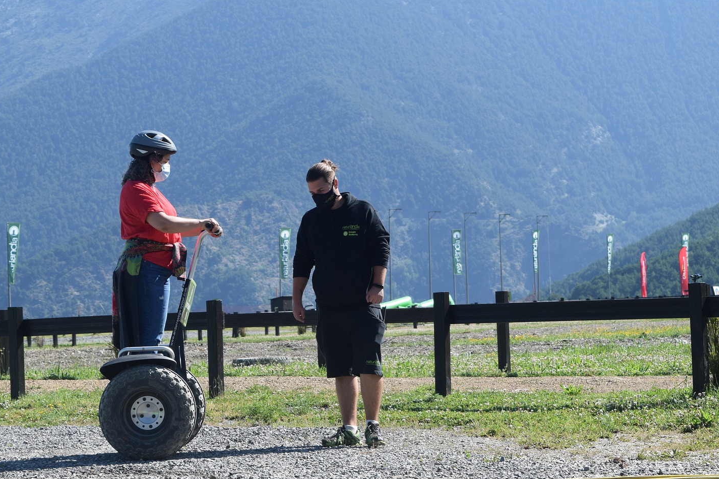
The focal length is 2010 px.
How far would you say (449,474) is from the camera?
1158 cm

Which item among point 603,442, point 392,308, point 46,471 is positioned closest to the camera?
point 46,471

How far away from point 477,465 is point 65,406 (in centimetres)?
975

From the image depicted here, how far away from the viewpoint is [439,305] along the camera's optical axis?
20.9m

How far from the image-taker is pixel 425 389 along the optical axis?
71.8 feet

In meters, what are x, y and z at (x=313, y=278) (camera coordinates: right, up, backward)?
(-0.33, -0.28, -14.56)

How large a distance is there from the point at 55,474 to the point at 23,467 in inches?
35.3

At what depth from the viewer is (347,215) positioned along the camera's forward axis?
14.1 m

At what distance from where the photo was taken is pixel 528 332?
73.4m

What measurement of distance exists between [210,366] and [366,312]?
8373mm

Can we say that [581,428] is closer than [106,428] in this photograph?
No

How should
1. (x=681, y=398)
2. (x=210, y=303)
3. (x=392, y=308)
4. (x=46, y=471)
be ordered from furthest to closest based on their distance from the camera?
(x=392, y=308), (x=210, y=303), (x=681, y=398), (x=46, y=471)

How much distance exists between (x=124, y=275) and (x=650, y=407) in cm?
602

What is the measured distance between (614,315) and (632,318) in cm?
25

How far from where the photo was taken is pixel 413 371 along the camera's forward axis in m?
28.6

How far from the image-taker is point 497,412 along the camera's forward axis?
17.6 meters

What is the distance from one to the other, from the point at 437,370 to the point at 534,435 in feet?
19.3

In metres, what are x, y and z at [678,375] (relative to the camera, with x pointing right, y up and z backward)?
(3.88, -1.66, -24.47)

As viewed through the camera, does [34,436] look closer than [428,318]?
Yes

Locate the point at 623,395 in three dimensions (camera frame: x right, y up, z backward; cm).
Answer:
(252, -149, -1914)

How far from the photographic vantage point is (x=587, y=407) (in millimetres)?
17586

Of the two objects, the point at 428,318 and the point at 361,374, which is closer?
the point at 361,374

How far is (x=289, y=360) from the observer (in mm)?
38240
